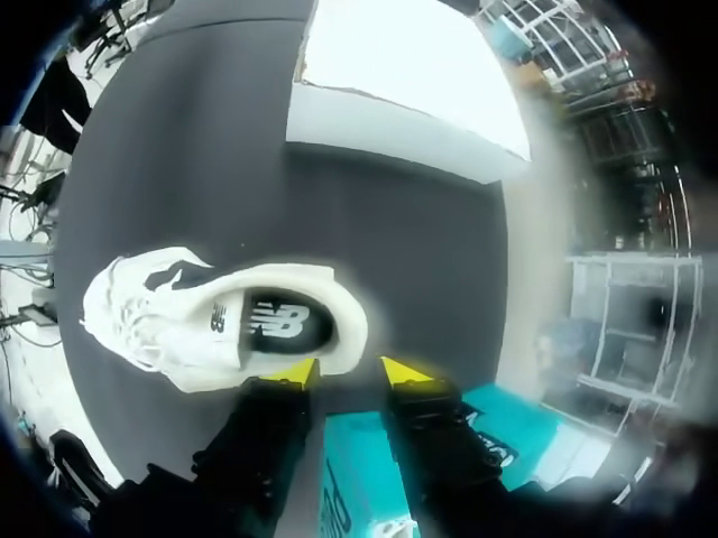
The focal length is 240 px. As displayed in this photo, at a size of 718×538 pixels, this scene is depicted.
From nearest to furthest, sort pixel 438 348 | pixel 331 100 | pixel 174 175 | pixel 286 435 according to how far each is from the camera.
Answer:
pixel 286 435
pixel 331 100
pixel 174 175
pixel 438 348

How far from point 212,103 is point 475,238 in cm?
39.0

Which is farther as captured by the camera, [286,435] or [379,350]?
[379,350]

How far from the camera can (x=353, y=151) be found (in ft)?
0.810

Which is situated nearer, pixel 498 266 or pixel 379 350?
pixel 379 350

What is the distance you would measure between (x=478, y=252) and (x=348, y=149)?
223 mm

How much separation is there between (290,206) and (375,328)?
0.160m

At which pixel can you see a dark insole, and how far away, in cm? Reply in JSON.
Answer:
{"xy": [270, 324], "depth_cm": 18.9}

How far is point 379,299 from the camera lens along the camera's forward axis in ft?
0.847

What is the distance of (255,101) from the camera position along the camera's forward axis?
0.696ft

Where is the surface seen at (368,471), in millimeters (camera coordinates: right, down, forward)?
(15, 175, 151)

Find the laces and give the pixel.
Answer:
(128, 319)

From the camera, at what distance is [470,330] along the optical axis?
301 millimetres

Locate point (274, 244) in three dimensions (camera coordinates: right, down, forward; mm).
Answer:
(-77, -25, 225)

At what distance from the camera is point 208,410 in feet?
0.662

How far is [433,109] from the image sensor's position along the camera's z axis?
0.550ft

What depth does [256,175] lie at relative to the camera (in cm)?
21.8

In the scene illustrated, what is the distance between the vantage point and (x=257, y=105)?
214 mm

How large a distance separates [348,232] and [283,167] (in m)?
0.099
